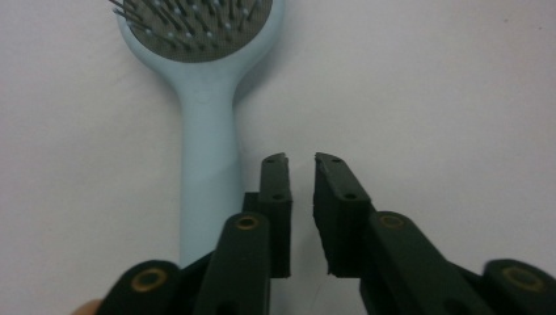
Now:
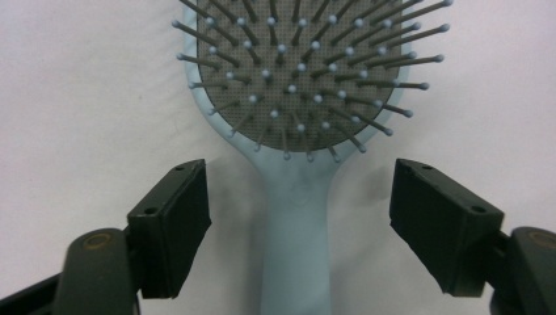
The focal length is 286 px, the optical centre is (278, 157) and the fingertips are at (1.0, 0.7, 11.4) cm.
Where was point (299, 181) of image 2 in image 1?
[202, 84]
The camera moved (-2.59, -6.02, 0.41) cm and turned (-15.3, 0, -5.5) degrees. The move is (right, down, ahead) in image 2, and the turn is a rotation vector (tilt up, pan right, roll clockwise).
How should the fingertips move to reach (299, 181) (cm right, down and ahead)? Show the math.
Match in image 1: (202, 84)
Lens distortion: small
Corrected for the turn = (202, 84) rotated by (15.3, 0, 5.5) degrees = (205, -14)
Shift in y = -14 - 181 = -195 px
Pixels from centre = -14 - 157 = -171 px
Depth = (focal length * move down - pixels from centre * move ahead) / shift = (286 * (-6.02) - (-171) * 0.41) / (-195) = (-1721.72 - (-70.11)) / (-195) = -1651.61 / (-195) = 8.5 cm
Right of the camera = (x - centre x) * depth / focal length = (299 - 278) * 8.5 / 286 = 0.6 cm
Down from the camera = (y - centre y) * depth / focal length = (181 - 157) * 8.5 / 286 = 0.7 cm
Offset = (right, down, depth) - fingertips = (0.6, 0.7, 8.5) - (1.0, 0.7, 11.4) = (-0.4, 0.0, -2.9) cm
Between the fingers? maybe
